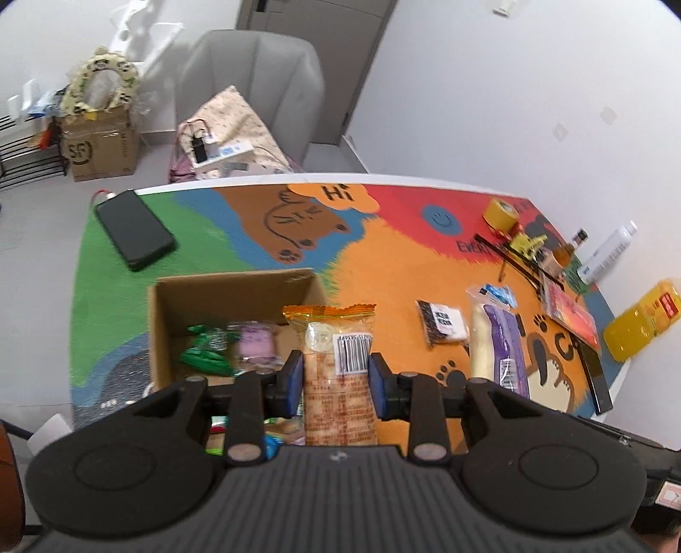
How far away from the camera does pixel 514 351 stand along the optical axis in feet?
0.686

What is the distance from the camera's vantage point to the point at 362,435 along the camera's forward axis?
138mm

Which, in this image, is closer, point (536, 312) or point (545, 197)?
point (536, 312)

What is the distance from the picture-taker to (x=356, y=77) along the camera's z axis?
1756 millimetres

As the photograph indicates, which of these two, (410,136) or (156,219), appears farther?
(410,136)

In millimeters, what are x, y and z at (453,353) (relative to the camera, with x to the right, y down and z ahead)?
(166, 97, 425)

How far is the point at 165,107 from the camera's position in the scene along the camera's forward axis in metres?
1.470

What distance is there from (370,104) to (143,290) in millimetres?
1901

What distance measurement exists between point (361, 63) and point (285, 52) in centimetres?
114.4

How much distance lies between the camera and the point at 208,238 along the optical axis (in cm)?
41.8

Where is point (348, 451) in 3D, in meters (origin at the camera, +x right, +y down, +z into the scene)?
(0.003, 0.036, 0.061)

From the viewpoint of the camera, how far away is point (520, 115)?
0.910 meters

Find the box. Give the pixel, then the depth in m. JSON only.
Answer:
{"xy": [230, 298], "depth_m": 0.292}

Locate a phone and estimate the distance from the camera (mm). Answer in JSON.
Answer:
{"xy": [134, 234], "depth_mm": 367}

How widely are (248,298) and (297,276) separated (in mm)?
53

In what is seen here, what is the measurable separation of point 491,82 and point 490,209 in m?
0.766

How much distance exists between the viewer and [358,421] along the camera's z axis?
14.0cm

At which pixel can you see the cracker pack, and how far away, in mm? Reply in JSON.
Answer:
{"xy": [339, 374], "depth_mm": 144}

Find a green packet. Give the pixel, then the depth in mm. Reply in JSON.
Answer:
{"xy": [209, 349], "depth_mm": 284}

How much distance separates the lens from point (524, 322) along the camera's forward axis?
0.515m

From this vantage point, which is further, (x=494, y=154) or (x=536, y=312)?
(x=494, y=154)
